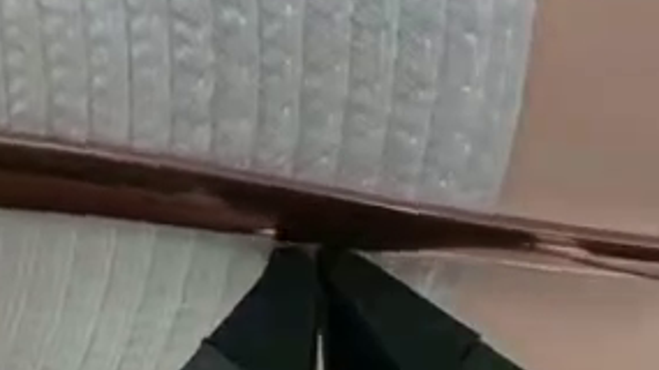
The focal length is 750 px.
Q1. How far apart, point to point, are the copper-coloured fork located at (294, 213) and pixel (630, 313)? Use a full sentence.
A1. A string stretched from the copper-coloured fork located at (294, 213) to pixel (630, 313) would measure 0.054 metres.

Q2. Estimate the distance between the camera and the copper-coloured fork located at (294, 213). Use a full sentence.
A2. The copper-coloured fork located at (294, 213) lies at roughly 0.104 metres from the camera.

Q3. Distance, pixel (287, 257) to pixel (384, 128)? Tell me briefly.
A3. Straight-line distance, pixel (287, 257) to pixel (384, 128): 0.021 metres.

Q4. What's the distance to pixel (264, 317) from the camera position? Tell me briefly.
A4. Measured from the camera, pixel (264, 317) is 0.081 metres away.

Q5. From where this photo was taken, how far away is pixel (384, 128)? Tell me briefly.
A5. The camera sees pixel (384, 128) at a depth of 0.100 metres.

Q6. What's the range from the camera to pixel (359, 255)? Use a full sentence.
A6. From the viewpoint of this photo, pixel (359, 255) is 0.103 metres away.

Q7. What is the distance between the camera and pixel (313, 137)? Use a full sentence.
A7. The estimated depth of pixel (313, 137) from the camera is 0.100 metres.

Q8. Along the viewing direction, how far away is pixel (630, 313)? Tell me briefly.
A8. In camera coordinates, pixel (630, 313) has a depth of 0.118 metres.

